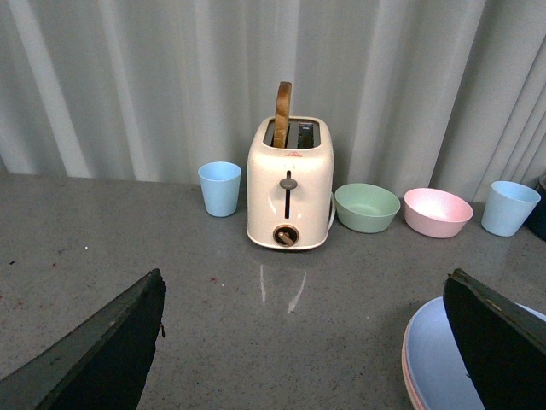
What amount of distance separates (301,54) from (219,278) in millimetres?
414

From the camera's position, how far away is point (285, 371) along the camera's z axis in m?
0.373

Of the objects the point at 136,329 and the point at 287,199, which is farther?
the point at 287,199

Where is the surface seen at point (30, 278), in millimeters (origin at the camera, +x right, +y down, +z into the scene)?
(-351, 98, 488)

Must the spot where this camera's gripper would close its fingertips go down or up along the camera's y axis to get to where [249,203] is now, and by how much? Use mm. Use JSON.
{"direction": "up", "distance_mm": 31}

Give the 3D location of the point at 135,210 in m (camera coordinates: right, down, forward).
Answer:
(-0.266, 0.001, 0.657)

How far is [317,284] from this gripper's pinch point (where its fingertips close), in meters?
0.408

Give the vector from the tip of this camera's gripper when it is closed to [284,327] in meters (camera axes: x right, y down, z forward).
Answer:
(0.006, 0.126, 0.324)

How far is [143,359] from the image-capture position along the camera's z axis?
8.6 cm

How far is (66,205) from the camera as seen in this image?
66.5 centimetres

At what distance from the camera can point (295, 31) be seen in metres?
0.579

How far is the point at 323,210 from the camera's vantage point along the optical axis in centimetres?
51.4

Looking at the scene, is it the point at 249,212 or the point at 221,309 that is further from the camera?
the point at 249,212

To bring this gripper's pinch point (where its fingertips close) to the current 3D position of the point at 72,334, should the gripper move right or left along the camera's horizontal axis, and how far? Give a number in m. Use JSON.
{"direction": "left", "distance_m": 0.051}

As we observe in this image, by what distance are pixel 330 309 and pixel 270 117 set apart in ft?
1.173

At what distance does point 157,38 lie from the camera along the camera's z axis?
0.614 metres

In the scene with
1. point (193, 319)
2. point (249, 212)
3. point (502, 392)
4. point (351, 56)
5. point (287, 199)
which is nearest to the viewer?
point (502, 392)

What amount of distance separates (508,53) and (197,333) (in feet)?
2.111

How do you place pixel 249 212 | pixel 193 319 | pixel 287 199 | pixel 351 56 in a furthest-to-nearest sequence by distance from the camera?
pixel 351 56, pixel 249 212, pixel 287 199, pixel 193 319

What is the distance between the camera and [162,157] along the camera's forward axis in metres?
0.743

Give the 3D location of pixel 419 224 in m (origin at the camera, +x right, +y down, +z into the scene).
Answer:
(0.264, 0.026, 0.610)

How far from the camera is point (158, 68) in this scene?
0.644m

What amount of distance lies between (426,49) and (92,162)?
0.705 meters

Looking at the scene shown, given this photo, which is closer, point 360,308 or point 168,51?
point 360,308

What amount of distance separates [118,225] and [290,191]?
33.5 cm

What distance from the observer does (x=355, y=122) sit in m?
0.651

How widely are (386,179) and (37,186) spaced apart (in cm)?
75.7
